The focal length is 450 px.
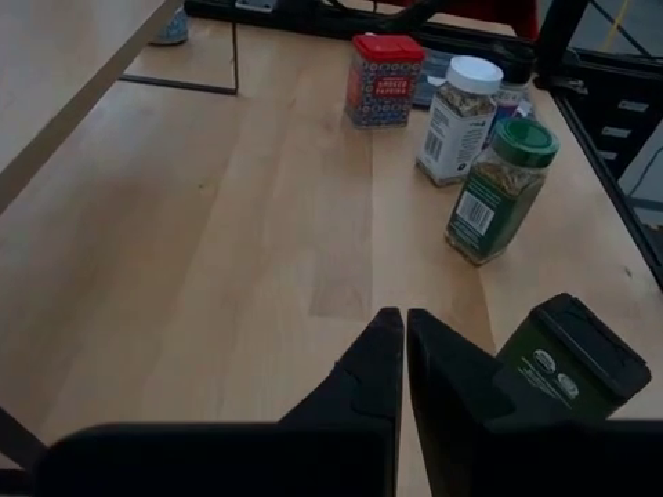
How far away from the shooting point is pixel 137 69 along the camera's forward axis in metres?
0.505

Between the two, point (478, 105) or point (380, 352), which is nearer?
point (380, 352)

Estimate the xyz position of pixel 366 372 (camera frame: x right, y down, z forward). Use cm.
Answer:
(0.6, 2.0, 7.2)

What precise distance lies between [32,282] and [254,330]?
0.482ft

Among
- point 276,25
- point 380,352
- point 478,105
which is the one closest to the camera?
point 380,352

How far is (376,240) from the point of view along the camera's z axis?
359mm

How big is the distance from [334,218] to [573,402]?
0.222 m

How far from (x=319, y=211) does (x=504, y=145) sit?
157 millimetres

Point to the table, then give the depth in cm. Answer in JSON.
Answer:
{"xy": [238, 262], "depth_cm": 32.9}

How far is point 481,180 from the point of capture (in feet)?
1.015

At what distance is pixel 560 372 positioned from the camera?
0.215 m

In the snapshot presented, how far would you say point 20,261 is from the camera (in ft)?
1.022

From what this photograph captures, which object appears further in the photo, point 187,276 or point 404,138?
point 404,138

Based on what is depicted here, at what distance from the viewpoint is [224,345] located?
282 mm

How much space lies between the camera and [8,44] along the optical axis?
0.215 meters

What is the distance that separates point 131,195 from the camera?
1.201ft

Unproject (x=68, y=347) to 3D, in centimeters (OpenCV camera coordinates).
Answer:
(-15.4, 5.8, 27.2)

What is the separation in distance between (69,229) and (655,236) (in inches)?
19.55
